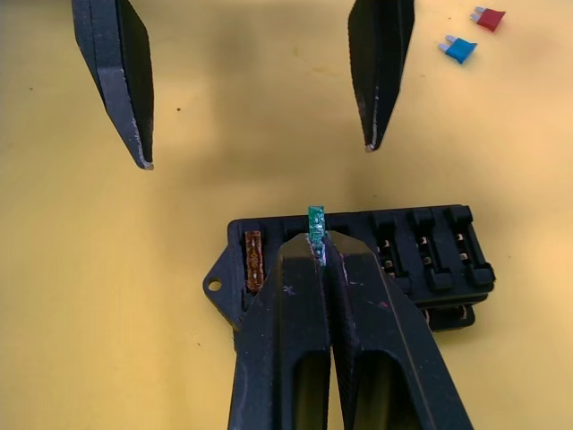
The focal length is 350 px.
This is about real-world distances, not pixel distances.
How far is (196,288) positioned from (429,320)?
3.29 inches

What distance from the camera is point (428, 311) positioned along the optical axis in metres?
0.123

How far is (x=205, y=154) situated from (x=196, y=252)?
44mm

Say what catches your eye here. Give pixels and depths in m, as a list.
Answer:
- fuse (316, 225): 0.103 m

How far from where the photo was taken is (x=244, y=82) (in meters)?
0.172

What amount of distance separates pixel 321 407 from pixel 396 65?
100 mm

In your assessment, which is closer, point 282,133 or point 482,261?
point 482,261

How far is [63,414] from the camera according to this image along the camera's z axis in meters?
0.107

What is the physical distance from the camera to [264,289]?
71 mm

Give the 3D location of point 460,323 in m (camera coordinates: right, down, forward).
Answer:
(0.063, 0.040, 0.124)

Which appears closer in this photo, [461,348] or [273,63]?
[461,348]

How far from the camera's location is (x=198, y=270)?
13.0 centimetres

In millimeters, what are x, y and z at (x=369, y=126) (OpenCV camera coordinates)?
(28, -29, 119)

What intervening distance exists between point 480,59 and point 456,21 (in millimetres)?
33

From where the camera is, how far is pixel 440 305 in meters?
0.119

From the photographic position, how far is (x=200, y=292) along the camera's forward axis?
0.127 metres

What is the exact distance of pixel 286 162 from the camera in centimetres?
15.5

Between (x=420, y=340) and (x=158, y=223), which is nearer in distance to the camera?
(x=420, y=340)
